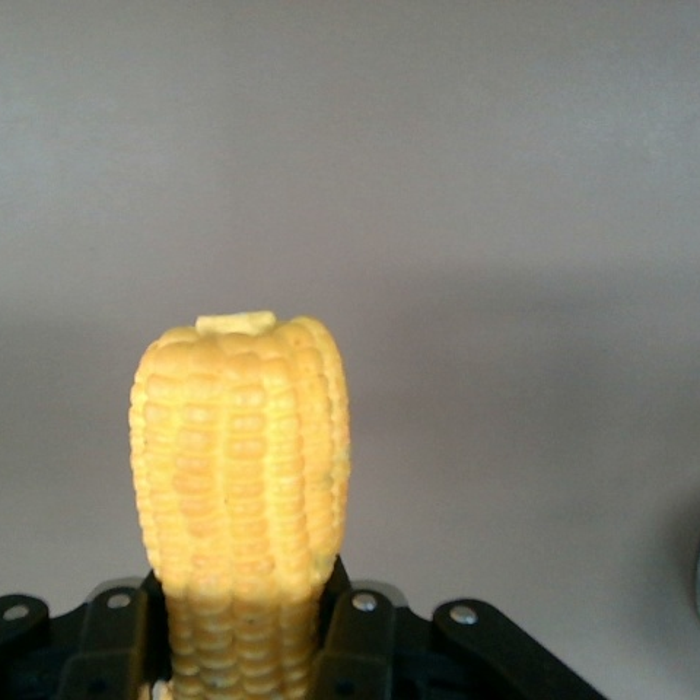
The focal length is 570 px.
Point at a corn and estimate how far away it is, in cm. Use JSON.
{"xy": [239, 400], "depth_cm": 10.6}
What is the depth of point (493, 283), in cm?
39.6
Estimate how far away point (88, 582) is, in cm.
46.3
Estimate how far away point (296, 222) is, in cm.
38.5
